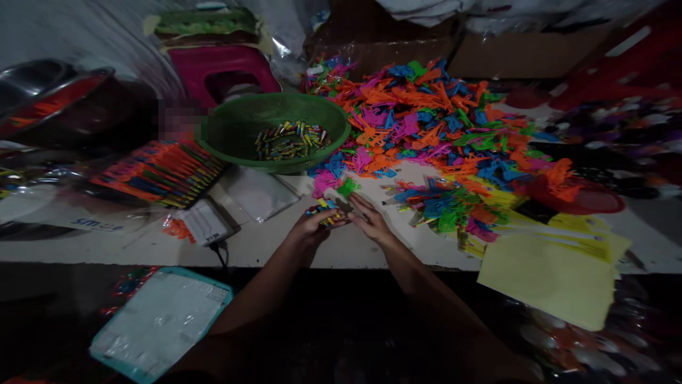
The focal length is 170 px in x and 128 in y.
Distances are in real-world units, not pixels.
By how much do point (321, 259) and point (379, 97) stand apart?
53.6 cm

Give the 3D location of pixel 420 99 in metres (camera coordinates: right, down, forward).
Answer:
(0.202, -0.287, 0.393)

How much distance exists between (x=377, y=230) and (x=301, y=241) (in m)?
0.142

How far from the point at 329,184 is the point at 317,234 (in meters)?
0.186

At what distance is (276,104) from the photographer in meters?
0.583

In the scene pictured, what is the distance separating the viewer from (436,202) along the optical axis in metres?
0.369

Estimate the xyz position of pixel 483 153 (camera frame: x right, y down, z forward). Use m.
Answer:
(0.402, -0.139, 0.453)

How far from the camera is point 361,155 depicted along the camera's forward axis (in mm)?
445

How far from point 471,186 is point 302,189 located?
0.441 meters

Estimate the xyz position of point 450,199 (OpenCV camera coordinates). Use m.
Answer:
(0.256, 0.020, 0.368)

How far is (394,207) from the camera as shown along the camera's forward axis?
417mm

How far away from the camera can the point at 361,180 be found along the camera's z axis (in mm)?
466

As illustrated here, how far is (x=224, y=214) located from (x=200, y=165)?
6.62 inches

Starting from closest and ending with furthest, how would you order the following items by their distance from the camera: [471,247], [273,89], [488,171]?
[471,247] → [488,171] → [273,89]

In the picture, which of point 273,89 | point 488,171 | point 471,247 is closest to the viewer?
point 471,247

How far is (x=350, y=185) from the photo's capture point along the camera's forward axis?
449mm

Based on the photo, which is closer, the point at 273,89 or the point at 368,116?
the point at 368,116

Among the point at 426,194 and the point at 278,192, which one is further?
the point at 278,192

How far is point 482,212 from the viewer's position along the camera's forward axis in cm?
36.6

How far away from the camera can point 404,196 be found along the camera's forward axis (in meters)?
0.403

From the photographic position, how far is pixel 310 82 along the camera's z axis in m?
0.594

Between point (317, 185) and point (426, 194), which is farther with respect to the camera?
point (317, 185)

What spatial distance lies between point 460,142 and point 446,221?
0.832 ft
